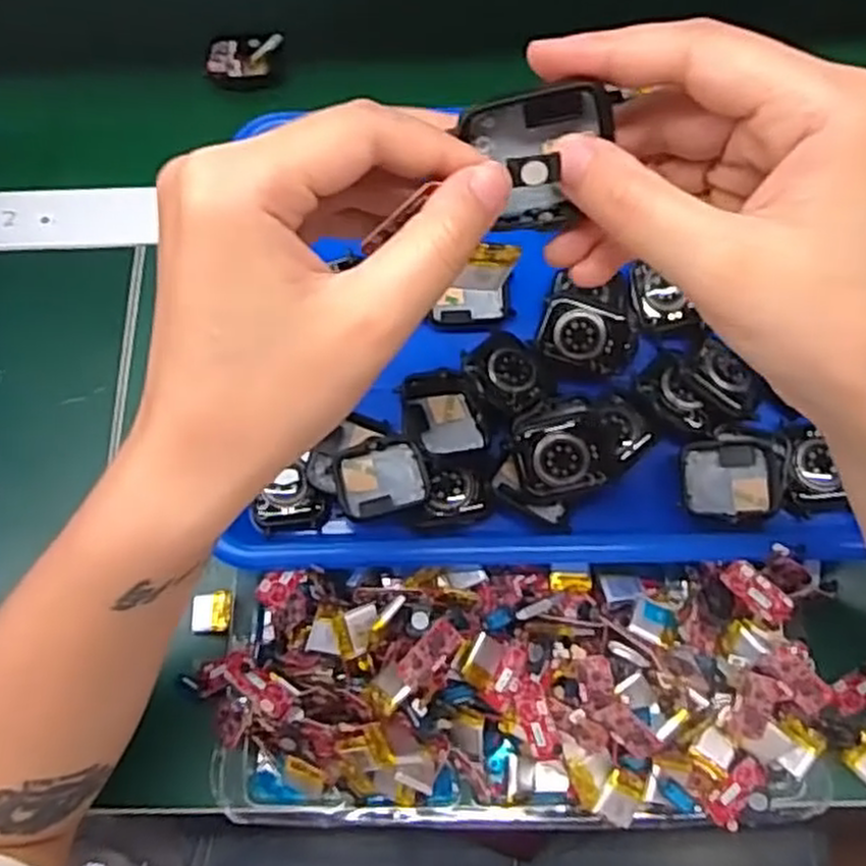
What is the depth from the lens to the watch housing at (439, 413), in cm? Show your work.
Edge pixels: (402, 413), (483, 413)
Real size across the line of sight ~ 3.8 cm
Size in the image = 483 - 402 = 81 px
Focal length ~ 800 px
Depth = focal length * real size / size in the image = 800 * 3.8 / 81 = 37.5 cm
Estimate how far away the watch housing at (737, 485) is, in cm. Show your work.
Edge pixels: (681, 480), (782, 480)
Real size across the line of sight ~ 4.6 cm
Size in the image = 782 - 681 = 101 px
Depth = focal length * real size / size in the image = 800 * 4.6 / 101 = 36.4 cm
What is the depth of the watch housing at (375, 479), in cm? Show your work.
Edge pixels: (335, 479), (428, 479)
Real size across the line of sight ~ 4.3 cm
Size in the image = 428 - 335 = 93 px
Depth = focal length * real size / size in the image = 800 * 4.3 / 93 = 37.0 cm
